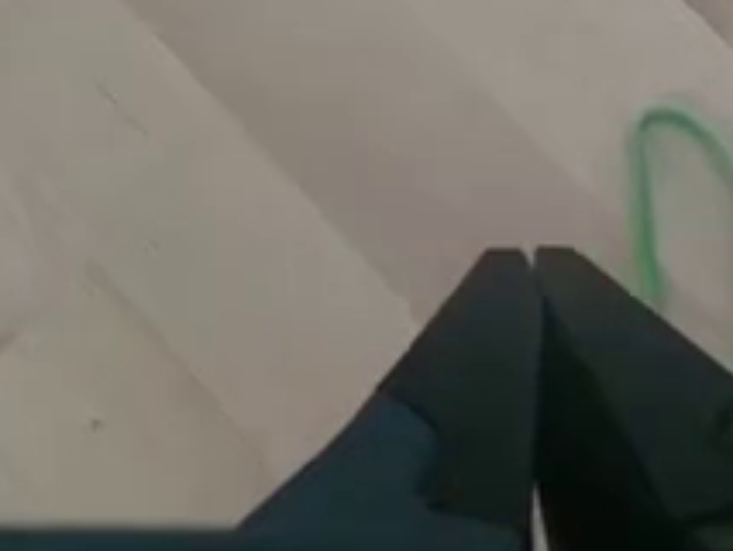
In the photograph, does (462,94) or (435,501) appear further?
(462,94)

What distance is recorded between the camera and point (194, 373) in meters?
0.26

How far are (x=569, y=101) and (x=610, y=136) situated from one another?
0.01 meters

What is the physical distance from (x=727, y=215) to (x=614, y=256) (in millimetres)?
26

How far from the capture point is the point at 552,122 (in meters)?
0.25

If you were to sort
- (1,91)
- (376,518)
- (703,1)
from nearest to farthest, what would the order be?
(376,518) → (703,1) → (1,91)

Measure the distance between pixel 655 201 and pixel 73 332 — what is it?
137 millimetres

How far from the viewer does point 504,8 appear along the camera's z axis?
0.25m

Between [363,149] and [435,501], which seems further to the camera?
[363,149]

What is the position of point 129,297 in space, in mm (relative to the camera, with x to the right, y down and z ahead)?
(-55, 4, 266)

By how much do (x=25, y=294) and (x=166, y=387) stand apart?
0.04 metres

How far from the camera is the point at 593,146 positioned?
0.815ft

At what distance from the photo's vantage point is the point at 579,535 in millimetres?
88

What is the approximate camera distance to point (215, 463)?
261 millimetres

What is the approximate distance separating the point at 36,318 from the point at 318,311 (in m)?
0.07

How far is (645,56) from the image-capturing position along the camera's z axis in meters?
0.25

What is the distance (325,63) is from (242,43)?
0.069ft

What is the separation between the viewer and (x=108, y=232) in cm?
26.7

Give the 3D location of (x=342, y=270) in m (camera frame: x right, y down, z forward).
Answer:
(-0.005, -0.002, 0.257)

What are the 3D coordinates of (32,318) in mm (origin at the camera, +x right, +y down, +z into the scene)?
(-79, 9, 270)

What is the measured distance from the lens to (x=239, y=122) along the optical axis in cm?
26.3

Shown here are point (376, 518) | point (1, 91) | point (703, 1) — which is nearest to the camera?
point (376, 518)
